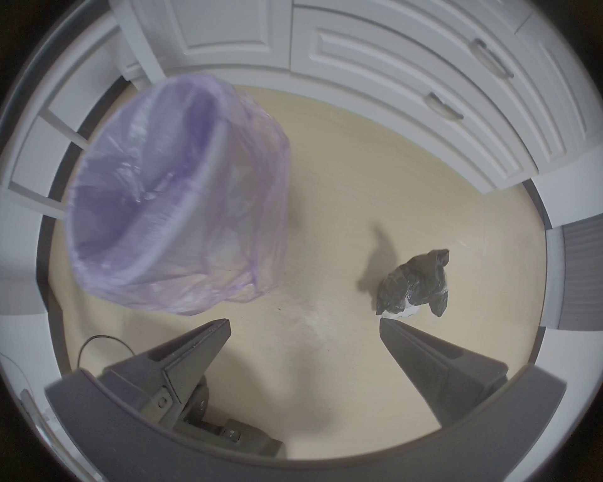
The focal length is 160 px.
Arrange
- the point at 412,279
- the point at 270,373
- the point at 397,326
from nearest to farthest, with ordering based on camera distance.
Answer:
the point at 397,326, the point at 412,279, the point at 270,373

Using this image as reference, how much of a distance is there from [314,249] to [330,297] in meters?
0.105

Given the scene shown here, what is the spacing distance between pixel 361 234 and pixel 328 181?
5.68 inches

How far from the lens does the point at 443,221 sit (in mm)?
376

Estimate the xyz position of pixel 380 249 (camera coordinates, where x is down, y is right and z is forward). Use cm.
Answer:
(2.0, 17.9, 34.8)

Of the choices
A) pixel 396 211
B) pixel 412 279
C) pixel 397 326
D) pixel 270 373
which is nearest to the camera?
pixel 397 326

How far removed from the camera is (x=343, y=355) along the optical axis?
31.1 centimetres

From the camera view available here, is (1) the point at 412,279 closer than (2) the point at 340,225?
Yes

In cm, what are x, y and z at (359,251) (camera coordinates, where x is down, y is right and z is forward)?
(2.2, 12.7, 34.5)

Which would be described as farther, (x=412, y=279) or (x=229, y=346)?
(x=229, y=346)

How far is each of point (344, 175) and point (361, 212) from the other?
9.7 centimetres

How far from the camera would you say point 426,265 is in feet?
0.661

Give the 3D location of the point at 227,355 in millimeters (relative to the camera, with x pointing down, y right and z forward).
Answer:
(249, -162, 291)

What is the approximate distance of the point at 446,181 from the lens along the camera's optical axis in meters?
0.397

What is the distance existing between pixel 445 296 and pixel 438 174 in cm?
42.5

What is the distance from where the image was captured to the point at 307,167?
0.362 metres

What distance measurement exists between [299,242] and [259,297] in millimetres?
140

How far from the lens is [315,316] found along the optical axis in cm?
31.9

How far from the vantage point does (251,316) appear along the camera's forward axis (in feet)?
1.013

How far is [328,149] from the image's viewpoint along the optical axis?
37.3 centimetres

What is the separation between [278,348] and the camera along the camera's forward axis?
303 mm

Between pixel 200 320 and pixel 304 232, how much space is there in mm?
299

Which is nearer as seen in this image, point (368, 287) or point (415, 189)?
point (368, 287)
